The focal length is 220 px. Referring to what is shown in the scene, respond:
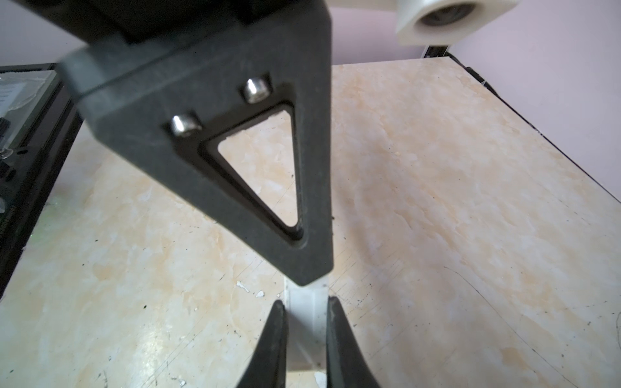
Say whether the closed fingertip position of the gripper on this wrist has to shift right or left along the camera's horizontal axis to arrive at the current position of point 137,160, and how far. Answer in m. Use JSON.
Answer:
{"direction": "left", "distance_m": 0.044}

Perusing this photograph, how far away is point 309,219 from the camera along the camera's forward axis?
0.238 feet

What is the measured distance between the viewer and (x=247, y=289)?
0.206 m

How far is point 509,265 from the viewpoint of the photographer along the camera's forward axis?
233 mm

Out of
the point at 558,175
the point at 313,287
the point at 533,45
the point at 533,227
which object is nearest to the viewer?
the point at 313,287

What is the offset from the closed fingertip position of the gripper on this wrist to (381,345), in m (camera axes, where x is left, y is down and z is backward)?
(-0.067, 0.077, -0.092)

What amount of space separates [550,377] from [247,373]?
27.1cm

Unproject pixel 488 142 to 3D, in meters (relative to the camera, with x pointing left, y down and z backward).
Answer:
(-0.289, -0.063, -0.338)

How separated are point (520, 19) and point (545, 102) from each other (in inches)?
5.97

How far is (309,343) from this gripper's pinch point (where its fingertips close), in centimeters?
1.4

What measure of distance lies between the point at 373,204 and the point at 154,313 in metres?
0.244

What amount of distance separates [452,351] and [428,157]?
21.8 cm

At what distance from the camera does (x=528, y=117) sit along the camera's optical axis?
0.397 meters

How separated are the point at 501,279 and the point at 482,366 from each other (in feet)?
0.277

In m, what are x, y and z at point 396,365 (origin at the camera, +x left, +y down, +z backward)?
(-0.078, 0.139, -0.180)

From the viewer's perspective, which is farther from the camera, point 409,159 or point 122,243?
point 409,159

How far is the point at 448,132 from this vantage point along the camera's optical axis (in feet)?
1.133

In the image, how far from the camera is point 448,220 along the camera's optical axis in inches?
10.17

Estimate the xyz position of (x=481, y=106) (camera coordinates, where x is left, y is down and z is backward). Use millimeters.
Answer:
(-320, -133, -387)

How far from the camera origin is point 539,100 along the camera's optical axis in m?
0.383

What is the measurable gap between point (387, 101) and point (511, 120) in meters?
0.210

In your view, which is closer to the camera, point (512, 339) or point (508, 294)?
point (512, 339)

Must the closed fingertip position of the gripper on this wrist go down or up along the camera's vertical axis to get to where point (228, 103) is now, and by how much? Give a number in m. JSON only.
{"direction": "up", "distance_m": 0.071}

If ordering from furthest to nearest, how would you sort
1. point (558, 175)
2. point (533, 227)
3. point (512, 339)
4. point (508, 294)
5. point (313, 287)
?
point (558, 175) → point (533, 227) → point (508, 294) → point (512, 339) → point (313, 287)

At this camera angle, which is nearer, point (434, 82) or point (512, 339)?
point (512, 339)

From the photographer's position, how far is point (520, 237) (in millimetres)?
251

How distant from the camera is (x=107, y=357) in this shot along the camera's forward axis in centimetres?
17.3
